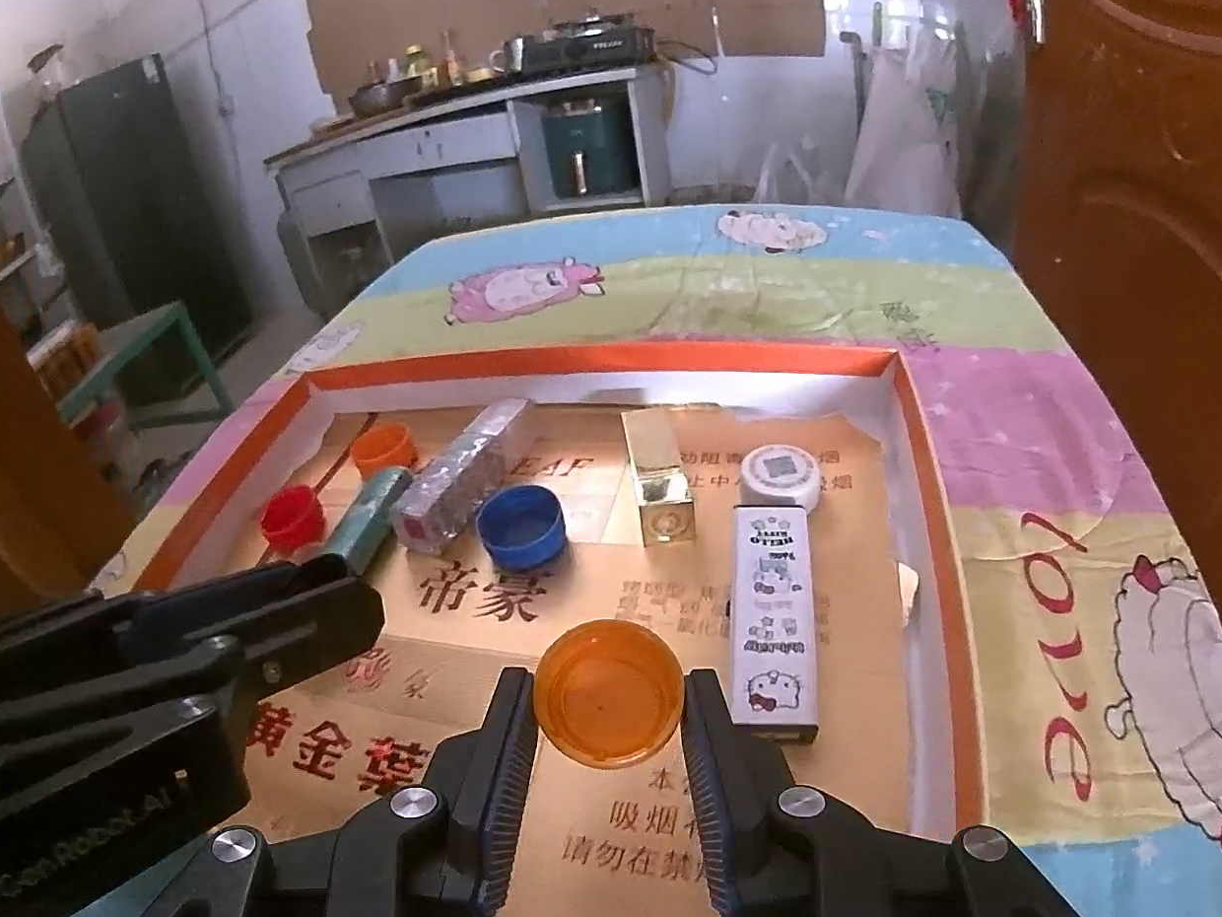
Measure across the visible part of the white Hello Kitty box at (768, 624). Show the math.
Real size ≈ 2.4 cm
Opposite edges: (730, 624), (815, 624)
Size in the image = 815 − 730 = 85 px
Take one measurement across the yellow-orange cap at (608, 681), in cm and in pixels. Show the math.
Real size ≈ 3.0 cm
Opposite edges: (608, 619), (608, 767)
Size in the image = 767 − 619 = 148 px
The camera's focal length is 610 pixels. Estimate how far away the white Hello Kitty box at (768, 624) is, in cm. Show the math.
Depth = focal length × real size / size in the image = 610 × 2.4 / 85 = 17.2 cm
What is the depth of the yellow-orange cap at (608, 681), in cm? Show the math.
Depth = focal length × real size / size in the image = 610 × 3.0 / 148 = 12.4 cm
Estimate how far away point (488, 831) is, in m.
0.08
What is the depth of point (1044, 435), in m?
0.23
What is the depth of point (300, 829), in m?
0.15
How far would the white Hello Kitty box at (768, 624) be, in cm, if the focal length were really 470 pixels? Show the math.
Depth = focal length × real size / size in the image = 470 × 2.4 / 85 = 13.3 cm
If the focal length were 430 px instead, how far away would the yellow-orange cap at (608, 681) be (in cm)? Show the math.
Depth = focal length × real size / size in the image = 430 × 3.0 / 148 = 8.7 cm
